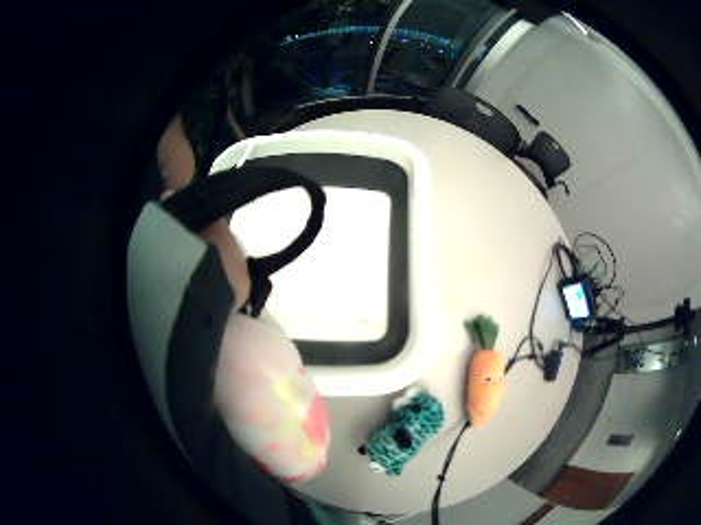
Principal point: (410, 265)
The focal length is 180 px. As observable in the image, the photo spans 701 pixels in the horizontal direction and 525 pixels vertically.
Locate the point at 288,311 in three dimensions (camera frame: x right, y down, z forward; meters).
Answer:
(-0.167, 0.064, 0.201)

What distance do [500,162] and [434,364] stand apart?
605 mm

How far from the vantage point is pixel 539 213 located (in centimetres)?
47.8

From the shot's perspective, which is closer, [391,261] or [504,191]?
[391,261]

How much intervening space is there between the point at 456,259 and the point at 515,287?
0.561 ft

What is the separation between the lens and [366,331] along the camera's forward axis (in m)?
0.227

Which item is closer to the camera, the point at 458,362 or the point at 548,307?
the point at 458,362

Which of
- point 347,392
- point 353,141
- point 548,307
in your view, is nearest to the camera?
point 347,392

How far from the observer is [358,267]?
251 millimetres

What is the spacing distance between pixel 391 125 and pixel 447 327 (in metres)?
0.504

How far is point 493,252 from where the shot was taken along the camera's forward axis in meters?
0.367

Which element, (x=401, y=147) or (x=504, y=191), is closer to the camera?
(x=401, y=147)

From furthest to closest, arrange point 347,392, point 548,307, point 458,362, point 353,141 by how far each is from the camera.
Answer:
point 548,307 > point 458,362 > point 353,141 > point 347,392

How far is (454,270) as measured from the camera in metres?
0.322

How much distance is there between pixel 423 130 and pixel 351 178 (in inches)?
12.99

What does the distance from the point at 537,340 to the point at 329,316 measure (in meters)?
0.450

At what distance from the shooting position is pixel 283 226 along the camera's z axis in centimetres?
21.8

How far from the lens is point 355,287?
0.241m

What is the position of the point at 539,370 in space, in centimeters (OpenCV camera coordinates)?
(33.0, 27.2, 32.6)

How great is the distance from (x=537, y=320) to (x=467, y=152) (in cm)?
50.7

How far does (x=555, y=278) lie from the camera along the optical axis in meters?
0.430

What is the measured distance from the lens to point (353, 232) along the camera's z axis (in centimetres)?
26.3

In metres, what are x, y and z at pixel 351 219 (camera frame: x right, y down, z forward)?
(-0.093, -0.070, 0.267)
